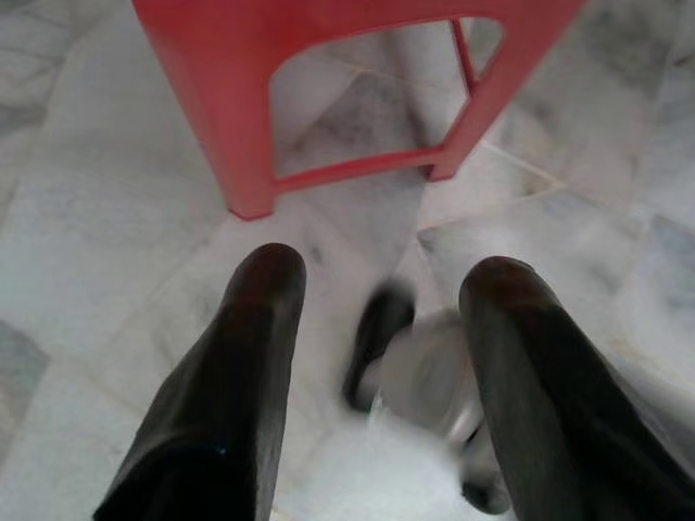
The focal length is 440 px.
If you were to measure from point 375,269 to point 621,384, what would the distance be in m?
0.581

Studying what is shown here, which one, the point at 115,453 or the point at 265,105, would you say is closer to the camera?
the point at 265,105

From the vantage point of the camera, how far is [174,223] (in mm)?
626

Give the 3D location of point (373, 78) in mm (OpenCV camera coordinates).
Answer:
(34, -273, 652)

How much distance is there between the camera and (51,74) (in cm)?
62.7

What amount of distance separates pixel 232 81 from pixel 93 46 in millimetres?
519

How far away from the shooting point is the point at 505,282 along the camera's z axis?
0.090 m

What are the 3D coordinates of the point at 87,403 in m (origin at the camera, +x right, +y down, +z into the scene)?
(-0.366, 0.196, 0.613)

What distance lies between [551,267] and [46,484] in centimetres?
78.5

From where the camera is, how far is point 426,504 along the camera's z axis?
64.0 centimetres

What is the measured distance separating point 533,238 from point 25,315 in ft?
2.423

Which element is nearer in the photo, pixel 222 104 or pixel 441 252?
pixel 222 104

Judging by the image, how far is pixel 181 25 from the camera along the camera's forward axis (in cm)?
21.2

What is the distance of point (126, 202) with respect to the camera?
62.3 cm

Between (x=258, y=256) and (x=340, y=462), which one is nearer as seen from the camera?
(x=258, y=256)

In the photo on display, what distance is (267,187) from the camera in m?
0.488

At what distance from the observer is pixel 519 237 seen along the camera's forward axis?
66.6 centimetres

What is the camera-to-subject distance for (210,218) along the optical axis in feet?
2.062

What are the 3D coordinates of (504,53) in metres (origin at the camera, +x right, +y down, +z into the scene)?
(0.116, -0.157, 0.328)

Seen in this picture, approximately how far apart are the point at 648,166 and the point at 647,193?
0.043m

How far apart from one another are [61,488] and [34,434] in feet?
0.275

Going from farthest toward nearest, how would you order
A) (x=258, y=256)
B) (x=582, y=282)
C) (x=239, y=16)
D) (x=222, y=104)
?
(x=582, y=282)
(x=222, y=104)
(x=239, y=16)
(x=258, y=256)

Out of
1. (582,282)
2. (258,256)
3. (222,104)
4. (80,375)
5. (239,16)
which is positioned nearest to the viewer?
(258,256)
